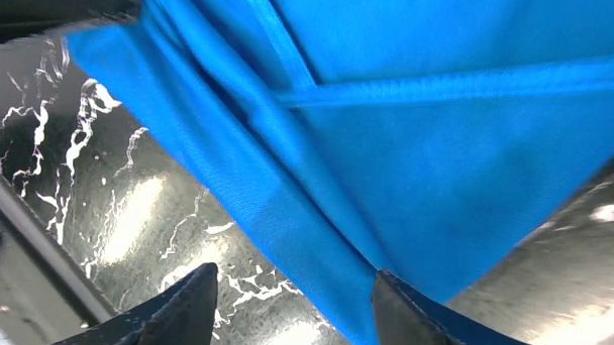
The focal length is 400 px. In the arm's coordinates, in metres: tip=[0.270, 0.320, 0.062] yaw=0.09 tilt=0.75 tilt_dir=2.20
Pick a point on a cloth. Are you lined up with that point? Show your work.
Cloth: at (397, 125)
Going straight down, the gripper lands at: (315, 257)
Offset right in the image ≈ 0.029 m
Offset up in the image ≈ 0.055 m
Image right, in the arm's axes = (cos(yaw), sin(yaw)) = (cos(0.09), sin(0.09)) = (0.996, 0.090)
Image up, in the arm's axes = (-sin(yaw), cos(yaw)) = (-0.090, 0.996)
Move = offset right · image right + offset up · image up = 0.029 · (0.996, 0.090) + 0.055 · (-0.090, 0.996) = (0.024, 0.057) m
Target = tip + move = (0.270, 0.320) + (0.024, 0.057) = (0.294, 0.377) m
Distance to move = √(0.024² + 0.057²) = 0.062 m
Lined up (within 0.02 m)? 0.062 ≥ 0.02, so no
